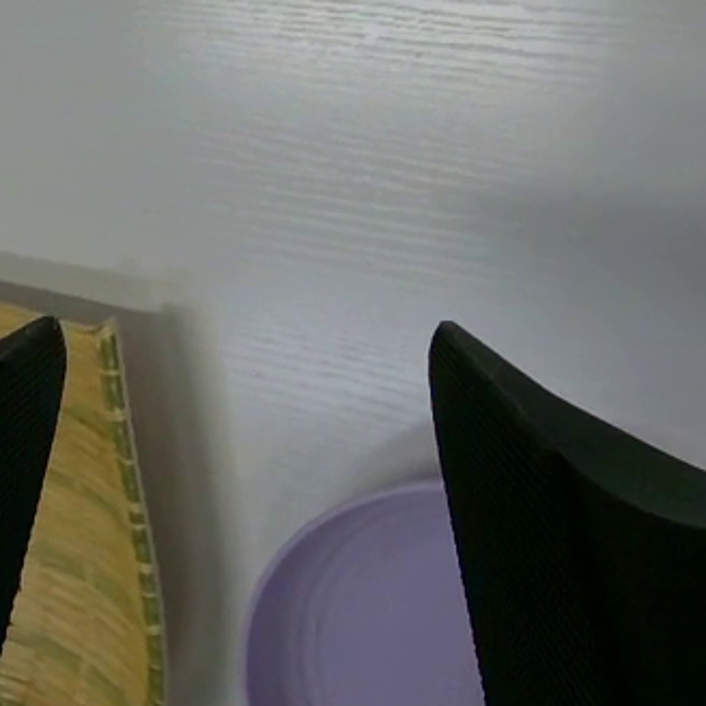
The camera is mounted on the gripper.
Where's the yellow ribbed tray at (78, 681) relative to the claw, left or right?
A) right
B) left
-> B)
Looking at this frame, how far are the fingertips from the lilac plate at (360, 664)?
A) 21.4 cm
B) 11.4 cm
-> A)
